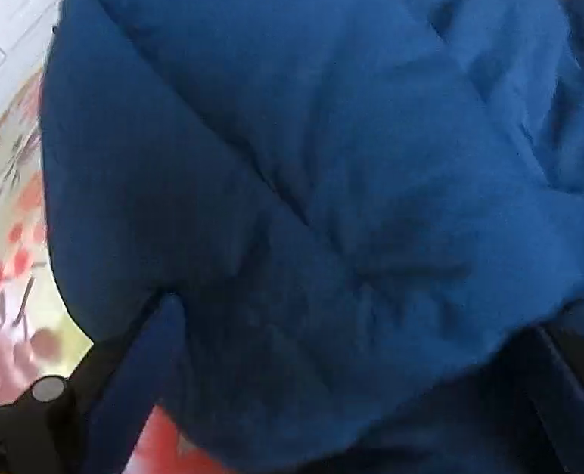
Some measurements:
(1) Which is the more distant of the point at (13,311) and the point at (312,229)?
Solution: The point at (13,311), it's more distant.
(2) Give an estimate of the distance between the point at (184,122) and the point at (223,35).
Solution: Approximately 24 mm.
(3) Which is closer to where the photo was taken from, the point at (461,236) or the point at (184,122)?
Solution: Should be the point at (461,236).
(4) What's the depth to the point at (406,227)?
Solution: About 96 mm from the camera.
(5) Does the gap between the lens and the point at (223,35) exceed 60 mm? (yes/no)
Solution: yes
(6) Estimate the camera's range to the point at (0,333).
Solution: I'd estimate 211 mm.
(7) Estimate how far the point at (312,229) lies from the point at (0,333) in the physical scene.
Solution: Estimated: 201 mm.
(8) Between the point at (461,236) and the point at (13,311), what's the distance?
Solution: About 221 mm, straight-line.
